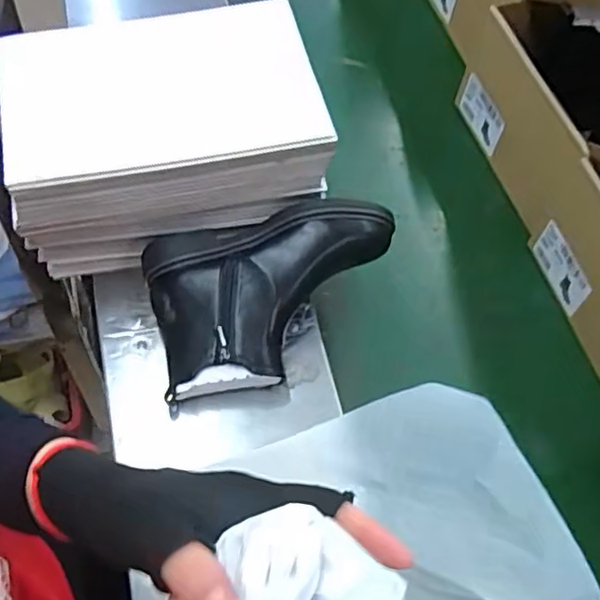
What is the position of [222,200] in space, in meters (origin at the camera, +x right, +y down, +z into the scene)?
(-0.080, -0.089, 0.620)

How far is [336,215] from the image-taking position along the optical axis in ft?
2.052

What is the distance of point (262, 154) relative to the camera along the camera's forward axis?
594 mm

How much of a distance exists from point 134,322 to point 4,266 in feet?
0.927

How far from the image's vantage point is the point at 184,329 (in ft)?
1.936

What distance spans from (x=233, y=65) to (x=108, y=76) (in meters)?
0.137

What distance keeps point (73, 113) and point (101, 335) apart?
10.18 inches

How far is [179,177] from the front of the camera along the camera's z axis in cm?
58.5

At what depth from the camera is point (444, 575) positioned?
0.433 meters

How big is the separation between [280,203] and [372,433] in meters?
0.252

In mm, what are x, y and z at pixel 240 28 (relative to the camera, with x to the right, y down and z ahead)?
(-68, -265, 690)

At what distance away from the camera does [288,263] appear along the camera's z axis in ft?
2.002

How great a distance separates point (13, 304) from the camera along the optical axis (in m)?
0.885

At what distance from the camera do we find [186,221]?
62.8cm

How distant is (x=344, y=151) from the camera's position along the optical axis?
0.877 metres

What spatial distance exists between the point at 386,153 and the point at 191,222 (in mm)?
341

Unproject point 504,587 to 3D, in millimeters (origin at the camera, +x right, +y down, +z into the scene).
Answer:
(142, 204, 409)
